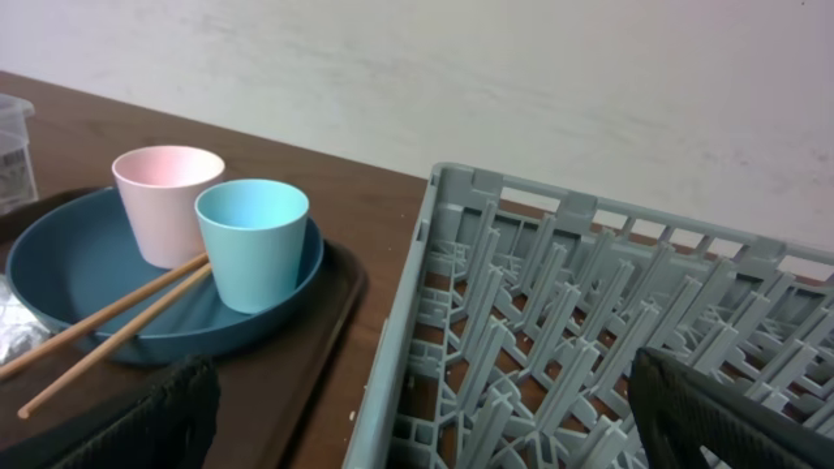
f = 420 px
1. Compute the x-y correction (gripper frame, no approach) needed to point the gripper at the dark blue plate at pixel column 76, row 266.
Left 0.249 m / down 0.079 m.
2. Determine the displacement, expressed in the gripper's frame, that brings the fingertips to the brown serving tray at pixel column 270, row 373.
Left 0.097 m / down 0.132 m / forward 0.146 m.
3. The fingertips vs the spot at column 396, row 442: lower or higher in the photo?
Higher.
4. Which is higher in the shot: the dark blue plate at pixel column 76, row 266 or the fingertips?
The dark blue plate at pixel column 76, row 266.
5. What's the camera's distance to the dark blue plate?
0.308 m.
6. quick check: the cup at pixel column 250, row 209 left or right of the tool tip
Left.
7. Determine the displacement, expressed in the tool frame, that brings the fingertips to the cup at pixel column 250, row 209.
Left 0.125 m / down 0.046 m / forward 0.227 m.
